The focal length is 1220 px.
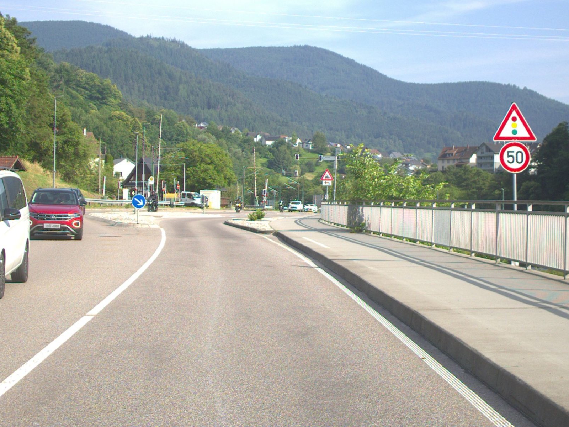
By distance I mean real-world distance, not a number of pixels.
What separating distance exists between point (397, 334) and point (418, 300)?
7.03ft

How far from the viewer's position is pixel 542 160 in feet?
76.3

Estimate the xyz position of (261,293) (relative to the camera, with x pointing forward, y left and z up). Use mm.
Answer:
(18223, 345, -1185)

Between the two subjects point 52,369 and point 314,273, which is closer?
point 52,369

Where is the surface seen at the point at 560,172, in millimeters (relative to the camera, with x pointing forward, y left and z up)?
(23049, -5198, 768)

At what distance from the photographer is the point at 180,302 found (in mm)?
16544

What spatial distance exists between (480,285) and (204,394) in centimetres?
913

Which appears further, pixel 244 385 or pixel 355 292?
pixel 355 292

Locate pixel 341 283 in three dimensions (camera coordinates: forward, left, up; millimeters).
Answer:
(20177, -952, -1155)

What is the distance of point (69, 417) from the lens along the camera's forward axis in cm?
823

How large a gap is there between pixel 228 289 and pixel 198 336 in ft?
20.2

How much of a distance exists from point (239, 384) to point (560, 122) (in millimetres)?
14931

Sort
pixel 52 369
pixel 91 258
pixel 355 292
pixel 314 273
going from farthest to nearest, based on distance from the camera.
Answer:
pixel 91 258 > pixel 314 273 > pixel 355 292 > pixel 52 369

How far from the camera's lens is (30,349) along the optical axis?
11.5 metres

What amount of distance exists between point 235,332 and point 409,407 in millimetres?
4658

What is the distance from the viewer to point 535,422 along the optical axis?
26.9 feet

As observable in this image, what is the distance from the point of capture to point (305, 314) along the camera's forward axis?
1533cm

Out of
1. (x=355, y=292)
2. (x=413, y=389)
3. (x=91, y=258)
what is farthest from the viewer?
(x=91, y=258)

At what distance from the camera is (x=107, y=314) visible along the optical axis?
48.5 ft

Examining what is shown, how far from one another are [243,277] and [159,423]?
44.2 ft

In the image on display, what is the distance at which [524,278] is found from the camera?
18.9 m

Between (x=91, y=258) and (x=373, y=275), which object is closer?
(x=373, y=275)

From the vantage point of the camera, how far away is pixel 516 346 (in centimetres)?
1078
